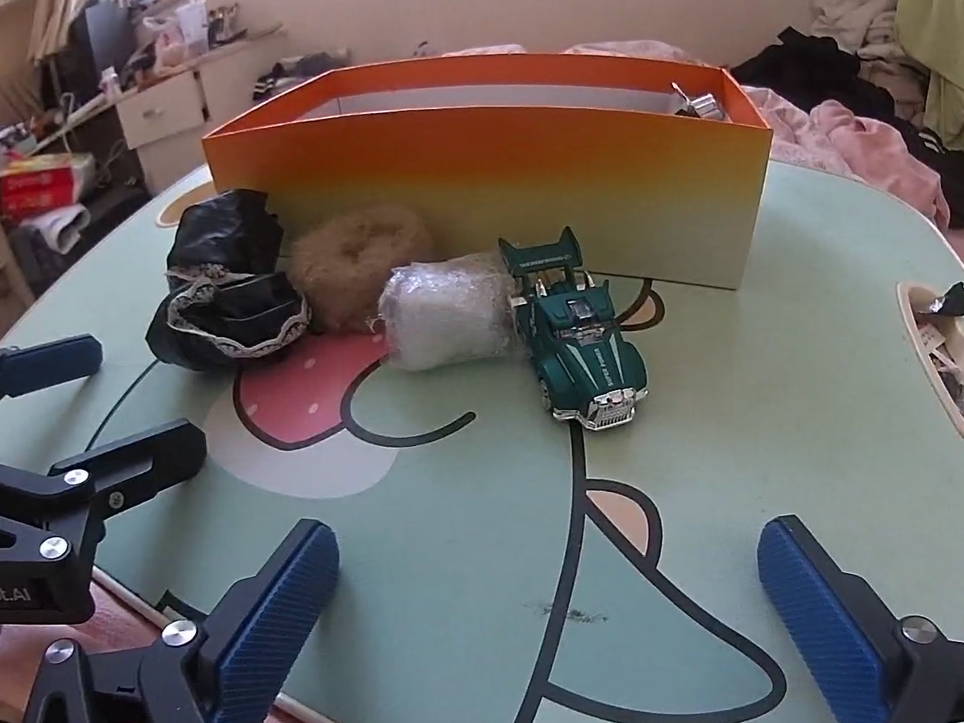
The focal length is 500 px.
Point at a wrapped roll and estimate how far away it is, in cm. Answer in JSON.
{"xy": [446, 311], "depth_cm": 17.1}
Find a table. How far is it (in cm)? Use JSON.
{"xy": [753, 438], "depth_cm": 16.1}
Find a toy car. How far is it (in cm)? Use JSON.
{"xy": [585, 347], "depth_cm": 16.2}
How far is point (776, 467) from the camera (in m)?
0.153
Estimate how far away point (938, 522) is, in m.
0.130
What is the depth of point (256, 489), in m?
0.141
